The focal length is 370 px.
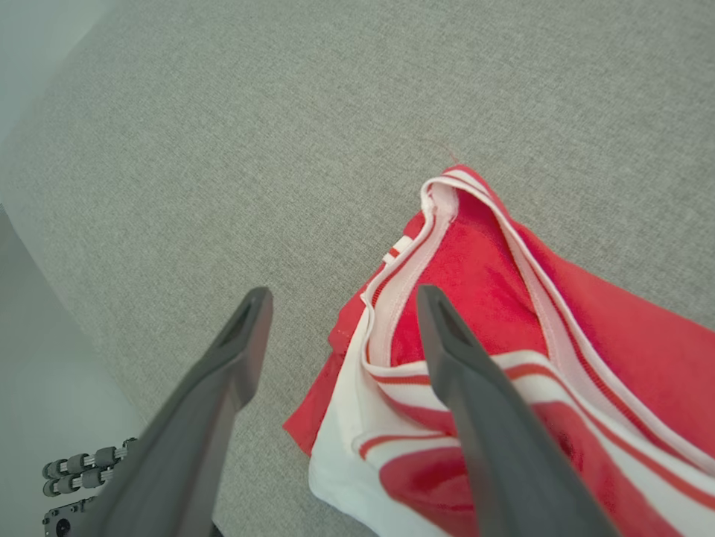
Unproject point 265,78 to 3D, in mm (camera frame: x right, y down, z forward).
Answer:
(-64, -133, 251)

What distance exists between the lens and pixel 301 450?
0.612 feet

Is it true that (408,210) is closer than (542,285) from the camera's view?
No

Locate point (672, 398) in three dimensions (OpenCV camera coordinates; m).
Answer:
(0.117, 0.049, 0.142)

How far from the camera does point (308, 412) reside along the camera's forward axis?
18.5 cm

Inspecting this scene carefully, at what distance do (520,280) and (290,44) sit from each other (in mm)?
222

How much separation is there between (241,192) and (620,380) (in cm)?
21.5

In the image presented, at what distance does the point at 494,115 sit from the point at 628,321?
0.403 feet

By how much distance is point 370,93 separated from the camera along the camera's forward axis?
0.227m

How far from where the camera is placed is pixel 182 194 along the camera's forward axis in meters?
0.244

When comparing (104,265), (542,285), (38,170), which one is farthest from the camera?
(38,170)

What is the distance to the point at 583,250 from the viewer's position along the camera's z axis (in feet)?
0.581

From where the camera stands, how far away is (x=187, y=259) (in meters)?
0.232

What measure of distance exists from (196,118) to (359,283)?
0.578 feet

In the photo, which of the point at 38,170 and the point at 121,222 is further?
the point at 38,170

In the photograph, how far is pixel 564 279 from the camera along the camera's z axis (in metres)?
0.152

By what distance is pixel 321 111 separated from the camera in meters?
0.232
